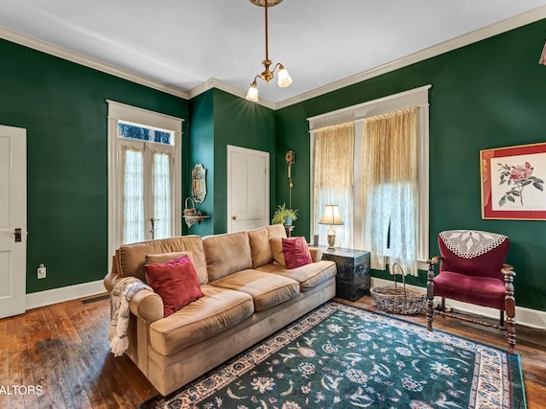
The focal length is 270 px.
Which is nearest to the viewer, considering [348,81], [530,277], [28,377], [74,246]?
[28,377]

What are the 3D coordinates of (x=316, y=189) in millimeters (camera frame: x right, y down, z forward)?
(733, -263, 4680)

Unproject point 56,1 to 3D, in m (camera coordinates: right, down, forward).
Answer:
(-2.11, -1.98, 2.56)

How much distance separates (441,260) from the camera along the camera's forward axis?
3142 mm

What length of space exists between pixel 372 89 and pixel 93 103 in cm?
399

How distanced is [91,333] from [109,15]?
3.25 meters

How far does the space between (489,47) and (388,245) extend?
8.46ft

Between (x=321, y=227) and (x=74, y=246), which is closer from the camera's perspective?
(x=74, y=246)

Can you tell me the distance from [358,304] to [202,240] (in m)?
2.10

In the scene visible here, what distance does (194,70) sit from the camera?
157 inches

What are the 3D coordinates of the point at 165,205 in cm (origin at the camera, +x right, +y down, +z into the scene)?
(-182, 2, 451)

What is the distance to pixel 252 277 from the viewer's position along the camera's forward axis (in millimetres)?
2863

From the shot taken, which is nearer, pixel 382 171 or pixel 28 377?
pixel 28 377

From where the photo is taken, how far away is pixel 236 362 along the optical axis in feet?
7.11

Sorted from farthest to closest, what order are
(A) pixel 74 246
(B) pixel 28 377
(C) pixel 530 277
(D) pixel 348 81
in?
1. (D) pixel 348 81
2. (A) pixel 74 246
3. (C) pixel 530 277
4. (B) pixel 28 377

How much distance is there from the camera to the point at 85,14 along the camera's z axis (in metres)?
2.75

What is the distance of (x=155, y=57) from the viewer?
3.62 m

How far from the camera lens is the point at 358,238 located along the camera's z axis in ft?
13.7

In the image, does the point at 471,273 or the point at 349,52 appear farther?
the point at 349,52

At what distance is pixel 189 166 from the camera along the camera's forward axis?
190 inches

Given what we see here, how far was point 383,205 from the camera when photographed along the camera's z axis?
389cm

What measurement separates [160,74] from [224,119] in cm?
114

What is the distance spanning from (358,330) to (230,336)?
1330 millimetres
